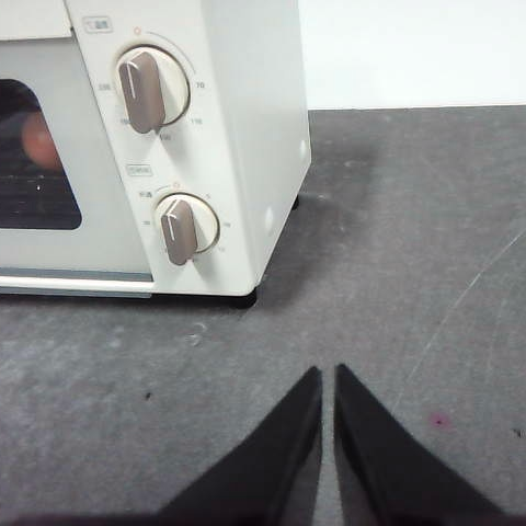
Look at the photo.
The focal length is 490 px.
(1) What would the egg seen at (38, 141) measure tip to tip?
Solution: 0.027 metres
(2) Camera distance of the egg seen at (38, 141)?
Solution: 0.263 metres
